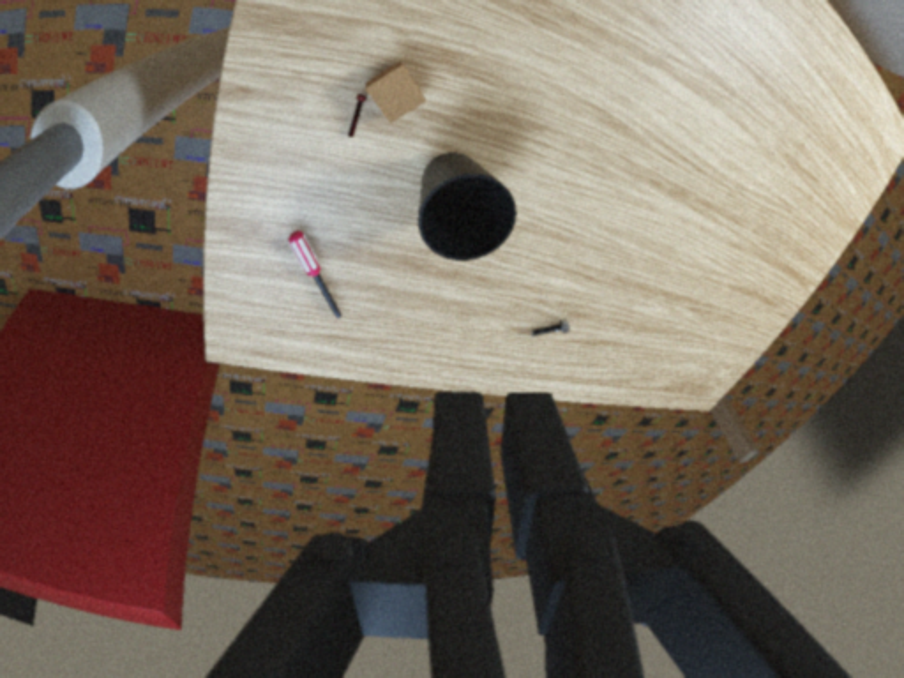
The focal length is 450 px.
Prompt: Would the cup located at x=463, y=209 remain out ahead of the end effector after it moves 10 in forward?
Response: Yep

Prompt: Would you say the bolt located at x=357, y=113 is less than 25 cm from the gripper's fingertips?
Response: Nope

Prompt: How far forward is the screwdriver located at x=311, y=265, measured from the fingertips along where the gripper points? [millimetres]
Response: 348 mm

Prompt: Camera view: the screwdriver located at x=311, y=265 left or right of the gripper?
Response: Left

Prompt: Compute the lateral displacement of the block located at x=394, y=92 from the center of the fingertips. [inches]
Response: 2.1 in to the left

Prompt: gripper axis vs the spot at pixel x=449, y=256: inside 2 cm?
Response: Nope

